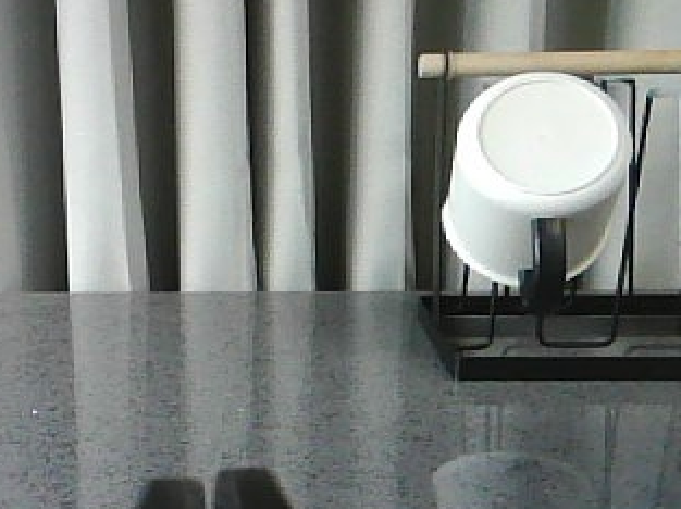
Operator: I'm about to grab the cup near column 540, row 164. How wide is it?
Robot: 8.4 cm
